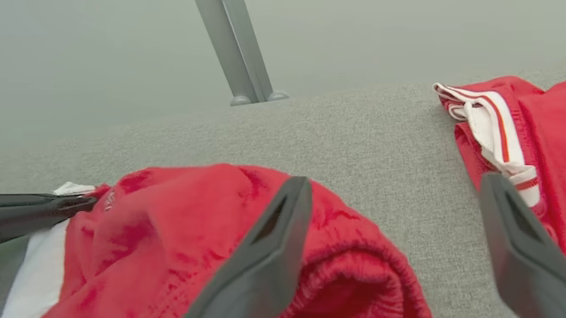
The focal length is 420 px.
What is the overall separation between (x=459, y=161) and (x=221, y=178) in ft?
0.565

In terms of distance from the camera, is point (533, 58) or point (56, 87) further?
point (56, 87)

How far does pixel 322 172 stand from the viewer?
0.301 m

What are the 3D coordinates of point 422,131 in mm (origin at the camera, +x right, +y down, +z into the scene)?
(107, -21, 314)

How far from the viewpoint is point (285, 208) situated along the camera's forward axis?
0.098 m

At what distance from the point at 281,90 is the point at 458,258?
1.949 ft

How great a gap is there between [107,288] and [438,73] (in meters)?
0.650

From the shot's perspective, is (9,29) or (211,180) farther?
(9,29)

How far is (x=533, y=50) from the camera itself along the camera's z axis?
0.643 m

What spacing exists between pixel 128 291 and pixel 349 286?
0.250ft

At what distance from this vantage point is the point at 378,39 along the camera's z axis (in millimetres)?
681

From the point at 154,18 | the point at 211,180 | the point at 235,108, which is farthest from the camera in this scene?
the point at 154,18

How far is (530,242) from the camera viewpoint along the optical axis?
0.246 ft

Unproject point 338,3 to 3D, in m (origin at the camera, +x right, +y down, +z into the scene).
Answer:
(0.087, -0.245, 0.660)

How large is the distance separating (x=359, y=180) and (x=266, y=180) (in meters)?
0.121

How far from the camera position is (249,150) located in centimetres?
35.6

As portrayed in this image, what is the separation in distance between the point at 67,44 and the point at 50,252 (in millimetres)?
603

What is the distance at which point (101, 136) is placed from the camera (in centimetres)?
46.5

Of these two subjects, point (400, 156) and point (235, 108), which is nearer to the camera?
point (400, 156)

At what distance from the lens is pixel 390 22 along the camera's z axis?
2.165ft

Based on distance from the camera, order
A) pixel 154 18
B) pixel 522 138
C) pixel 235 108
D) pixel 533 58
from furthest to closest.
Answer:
pixel 154 18 > pixel 533 58 > pixel 235 108 > pixel 522 138

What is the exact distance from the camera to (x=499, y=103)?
9.38 inches

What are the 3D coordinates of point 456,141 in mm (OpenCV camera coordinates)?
(124, -12, 286)
